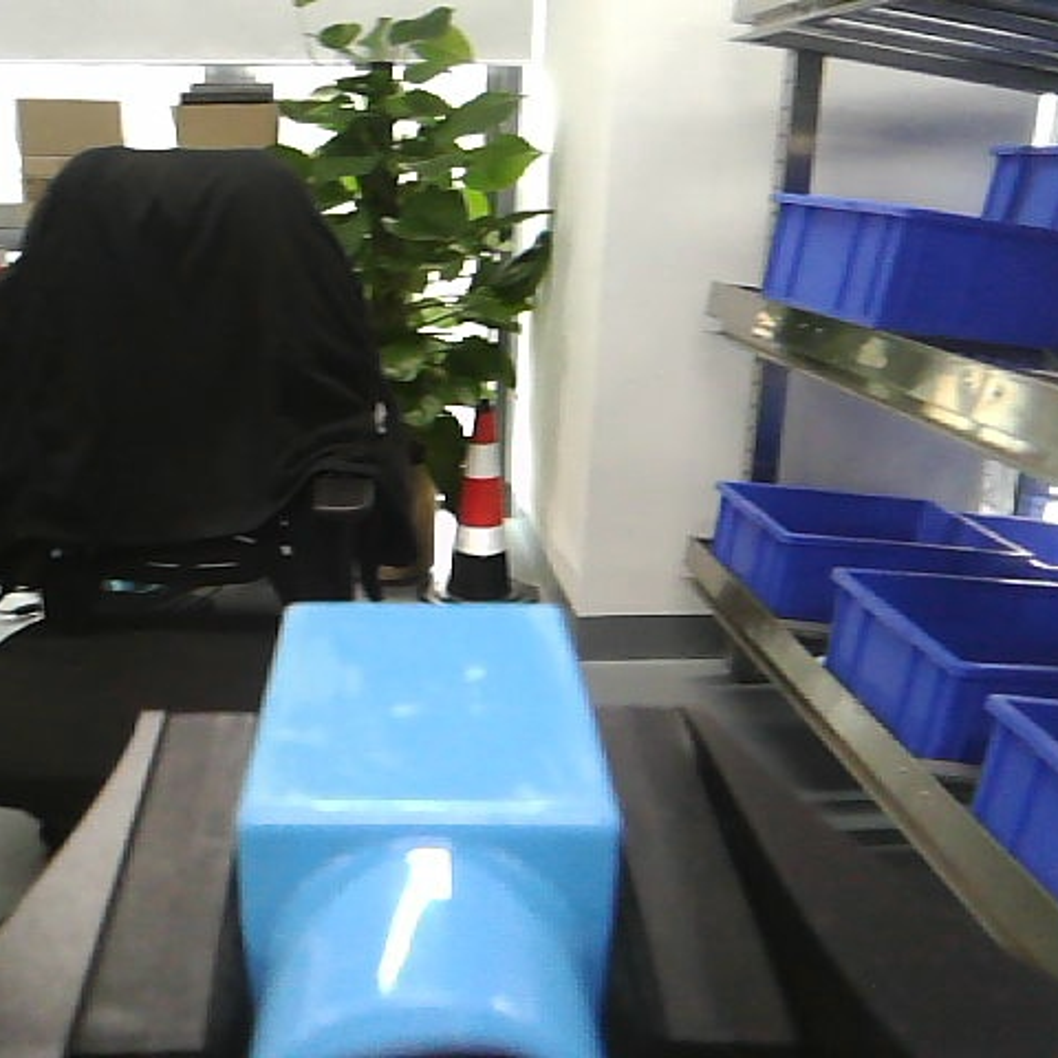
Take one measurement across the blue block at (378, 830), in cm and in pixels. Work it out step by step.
Real size ≈ 2.8 cm
Endpoints: (236, 830), (620, 830)
Size in the image = 620 - 236 = 384 px
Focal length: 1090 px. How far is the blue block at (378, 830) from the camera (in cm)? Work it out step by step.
Distance from the camera = focal length * real size / size in the image = 1090 * 2.8 / 384 = 7.9 cm
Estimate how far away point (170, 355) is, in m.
1.632
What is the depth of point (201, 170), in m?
1.643
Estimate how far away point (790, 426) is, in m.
2.300
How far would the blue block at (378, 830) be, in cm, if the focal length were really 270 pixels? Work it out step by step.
Distance from the camera = focal length * real size / size in the image = 270 * 2.8 / 384 = 2.0 cm
